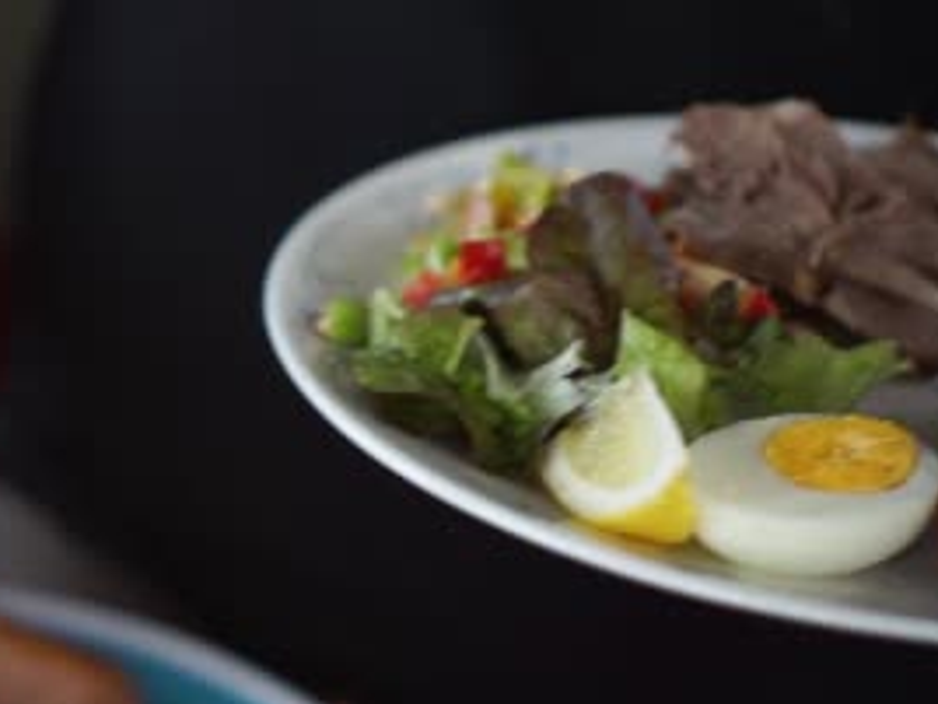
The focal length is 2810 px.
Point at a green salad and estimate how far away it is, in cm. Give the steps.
Position in the image: (579, 323)
Edges: (334, 302), (908, 366)
Size in the image = √((908 - 334)² + (366 - 302)²) = 578 px
Actual size ≈ 12.3 cm
Distance = focal length × actual size / size in the image = 2810 × 12.3 / 578 = 59.8 cm
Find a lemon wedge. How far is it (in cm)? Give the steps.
Position in the image: (624, 464)
Edges: (596, 401), (656, 541)
Size in the image = √((656 - 596)² + (541 - 401)²) = 152 px
Actual size ≈ 3.1 cm
Distance = focal length × actual size / size in the image = 2810 × 3.1 / 152 = 57.3 cm
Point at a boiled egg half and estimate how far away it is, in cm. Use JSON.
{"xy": [813, 492], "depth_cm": 58.3}
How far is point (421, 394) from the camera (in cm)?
59.0
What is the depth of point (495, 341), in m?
0.604
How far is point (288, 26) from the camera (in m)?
0.775
